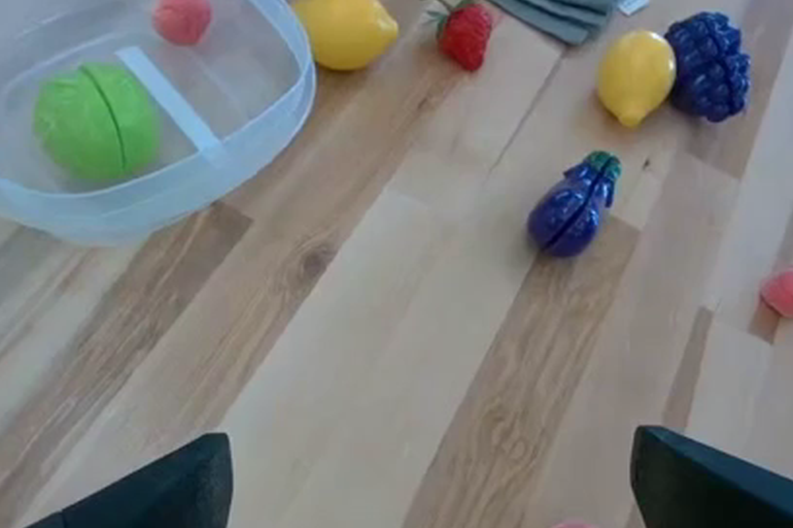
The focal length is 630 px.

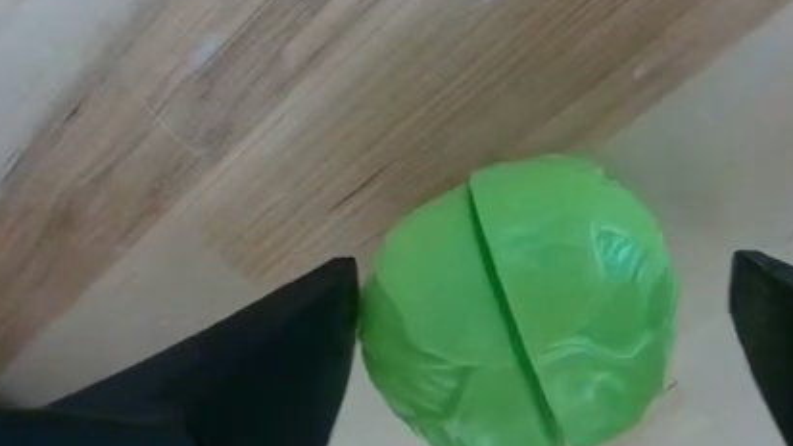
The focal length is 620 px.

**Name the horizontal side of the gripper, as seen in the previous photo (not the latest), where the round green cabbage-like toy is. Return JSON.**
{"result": "left"}

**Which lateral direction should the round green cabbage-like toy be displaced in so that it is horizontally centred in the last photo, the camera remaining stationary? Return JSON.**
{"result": "left"}

